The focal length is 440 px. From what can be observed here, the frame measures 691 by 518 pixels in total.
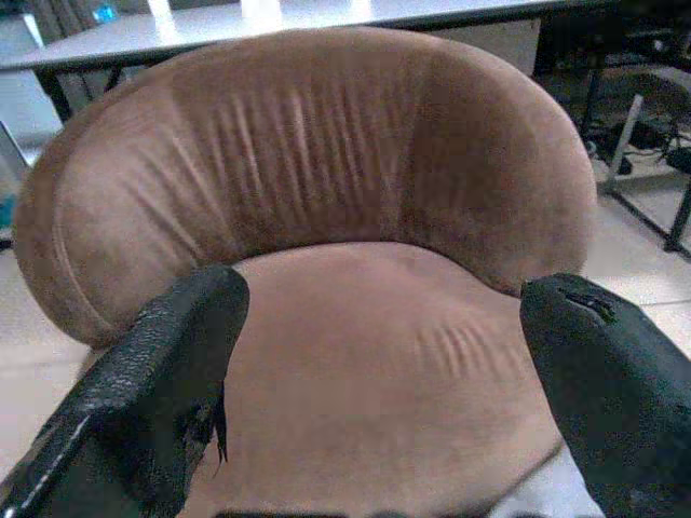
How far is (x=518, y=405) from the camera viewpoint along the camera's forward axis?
520mm

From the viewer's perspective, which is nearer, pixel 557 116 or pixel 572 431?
pixel 572 431

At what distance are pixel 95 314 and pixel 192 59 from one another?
0.45 m

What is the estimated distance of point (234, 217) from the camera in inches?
30.76

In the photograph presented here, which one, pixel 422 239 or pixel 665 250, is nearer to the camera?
pixel 422 239

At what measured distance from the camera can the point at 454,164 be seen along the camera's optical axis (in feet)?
2.27

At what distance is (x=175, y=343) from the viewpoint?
0.224 ft

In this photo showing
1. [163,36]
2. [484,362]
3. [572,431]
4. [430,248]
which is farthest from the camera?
[163,36]

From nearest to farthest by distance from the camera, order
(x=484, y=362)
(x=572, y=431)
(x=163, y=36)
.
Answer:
(x=572, y=431), (x=484, y=362), (x=163, y=36)

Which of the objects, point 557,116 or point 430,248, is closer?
point 557,116

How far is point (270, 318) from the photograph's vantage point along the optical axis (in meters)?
0.66

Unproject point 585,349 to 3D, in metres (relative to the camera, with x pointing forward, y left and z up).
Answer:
(0.076, -0.041, -0.016)

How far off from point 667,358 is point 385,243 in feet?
2.47

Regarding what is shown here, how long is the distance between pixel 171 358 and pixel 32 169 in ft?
2.40

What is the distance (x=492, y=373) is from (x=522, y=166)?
0.933 feet

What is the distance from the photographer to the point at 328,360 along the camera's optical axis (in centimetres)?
57.4

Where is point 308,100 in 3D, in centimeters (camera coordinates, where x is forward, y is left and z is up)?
(75.3, 7.2, 27.1)

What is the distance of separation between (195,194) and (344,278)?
28.9 centimetres

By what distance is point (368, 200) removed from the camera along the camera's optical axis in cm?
78.8

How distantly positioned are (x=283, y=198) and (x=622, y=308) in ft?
2.42

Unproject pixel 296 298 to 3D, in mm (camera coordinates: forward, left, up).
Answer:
(693, 85, -62)

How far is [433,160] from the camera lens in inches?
28.17

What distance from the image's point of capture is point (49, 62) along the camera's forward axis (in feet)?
2.83
